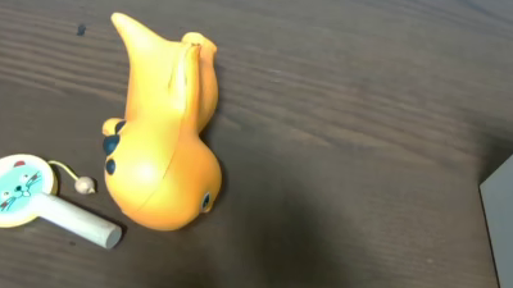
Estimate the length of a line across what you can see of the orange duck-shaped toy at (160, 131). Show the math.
Physical size ≈ 12.7 cm
Opposite edges: (157, 34), (165, 229)
Size in the image = √((165 − 157)² + (229 − 34)²) = 195 px
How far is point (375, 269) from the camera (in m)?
0.28
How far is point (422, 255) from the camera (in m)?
0.29
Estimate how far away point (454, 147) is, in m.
0.34
